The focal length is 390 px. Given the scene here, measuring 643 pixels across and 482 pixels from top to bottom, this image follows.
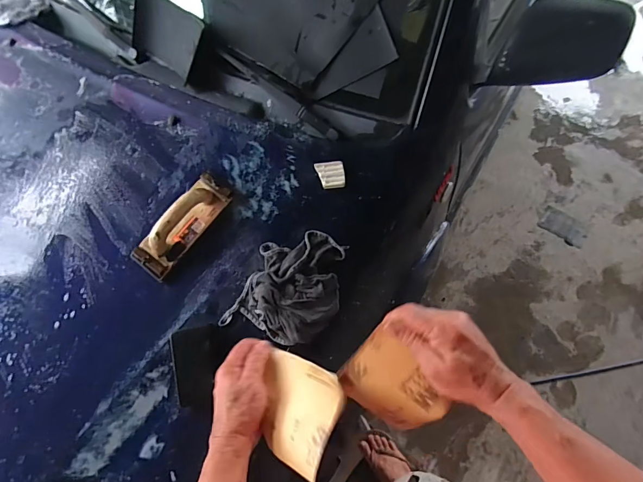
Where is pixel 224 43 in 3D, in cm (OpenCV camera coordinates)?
(-22.4, -45.5, 91.0)

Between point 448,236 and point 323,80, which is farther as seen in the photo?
point 448,236

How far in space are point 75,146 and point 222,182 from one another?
38.1cm

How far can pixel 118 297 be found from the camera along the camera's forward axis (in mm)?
772

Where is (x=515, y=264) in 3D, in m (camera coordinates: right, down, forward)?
(1.075, 0.128, 2.186)

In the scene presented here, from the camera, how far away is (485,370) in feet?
1.259

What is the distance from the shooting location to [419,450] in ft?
5.752

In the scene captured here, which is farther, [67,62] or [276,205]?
[67,62]

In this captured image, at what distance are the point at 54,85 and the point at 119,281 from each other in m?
0.582

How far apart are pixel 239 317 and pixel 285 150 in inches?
14.13

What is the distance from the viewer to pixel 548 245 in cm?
223.9

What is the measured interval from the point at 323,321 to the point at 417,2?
0.676 meters

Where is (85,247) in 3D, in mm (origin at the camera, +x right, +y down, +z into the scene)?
(-487, 13, 815)

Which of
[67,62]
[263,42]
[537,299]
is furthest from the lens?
[537,299]

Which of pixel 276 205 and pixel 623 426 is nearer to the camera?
pixel 276 205

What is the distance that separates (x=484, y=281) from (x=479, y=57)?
1.420 meters

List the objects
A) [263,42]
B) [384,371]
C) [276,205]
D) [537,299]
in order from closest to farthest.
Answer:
[384,371] < [276,205] < [263,42] < [537,299]

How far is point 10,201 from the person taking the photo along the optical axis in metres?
0.884

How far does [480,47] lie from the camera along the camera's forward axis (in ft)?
2.895

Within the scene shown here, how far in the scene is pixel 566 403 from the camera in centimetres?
183.7

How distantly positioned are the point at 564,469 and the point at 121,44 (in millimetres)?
1266

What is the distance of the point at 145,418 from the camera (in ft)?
2.388

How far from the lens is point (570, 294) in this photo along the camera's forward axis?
212.8 centimetres
